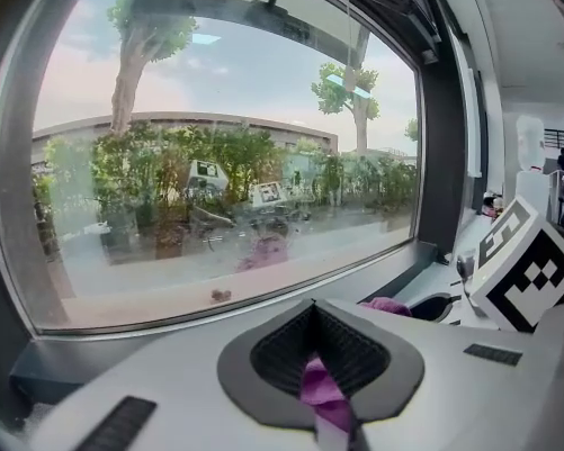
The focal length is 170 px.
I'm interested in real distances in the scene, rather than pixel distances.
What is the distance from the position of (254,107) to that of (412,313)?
32.4 centimetres

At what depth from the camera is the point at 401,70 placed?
0.988 ft

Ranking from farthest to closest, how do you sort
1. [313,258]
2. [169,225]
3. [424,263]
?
[424,263] > [313,258] > [169,225]

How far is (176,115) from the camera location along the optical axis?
16.8 centimetres

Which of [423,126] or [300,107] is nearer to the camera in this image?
[300,107]

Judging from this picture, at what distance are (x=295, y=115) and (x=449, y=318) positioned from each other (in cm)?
44.5

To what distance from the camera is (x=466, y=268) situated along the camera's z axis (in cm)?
8.5

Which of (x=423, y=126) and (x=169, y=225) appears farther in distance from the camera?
(x=423, y=126)

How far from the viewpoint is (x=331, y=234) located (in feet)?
0.99

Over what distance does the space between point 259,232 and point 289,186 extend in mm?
81

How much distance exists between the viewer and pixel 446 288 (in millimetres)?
268

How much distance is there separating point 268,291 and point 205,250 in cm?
11.4

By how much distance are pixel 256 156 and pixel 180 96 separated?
123mm

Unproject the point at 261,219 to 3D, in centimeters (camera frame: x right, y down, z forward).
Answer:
(-2.9, -0.8, 24.1)

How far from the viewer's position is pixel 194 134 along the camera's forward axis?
7.15 inches

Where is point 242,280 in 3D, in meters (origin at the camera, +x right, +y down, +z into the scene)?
(-0.058, 0.079, 0.243)

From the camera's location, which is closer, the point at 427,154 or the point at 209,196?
the point at 209,196

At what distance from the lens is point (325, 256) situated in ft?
0.99

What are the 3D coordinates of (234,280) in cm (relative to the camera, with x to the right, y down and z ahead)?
(-6.8, 7.8, 23.8)

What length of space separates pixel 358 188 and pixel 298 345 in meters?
0.30

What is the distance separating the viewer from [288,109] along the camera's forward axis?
221 mm

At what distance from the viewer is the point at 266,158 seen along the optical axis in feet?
0.74

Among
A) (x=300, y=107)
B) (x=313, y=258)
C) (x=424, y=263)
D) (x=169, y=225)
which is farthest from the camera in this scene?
(x=424, y=263)
